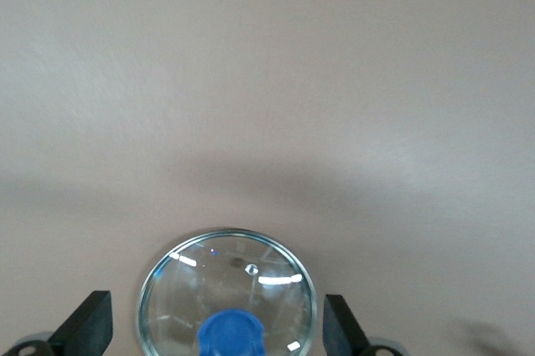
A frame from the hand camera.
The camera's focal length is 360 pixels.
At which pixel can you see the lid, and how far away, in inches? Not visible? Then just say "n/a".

228,322, 11.8in

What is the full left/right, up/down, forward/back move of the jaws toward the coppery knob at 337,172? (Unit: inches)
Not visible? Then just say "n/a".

n/a

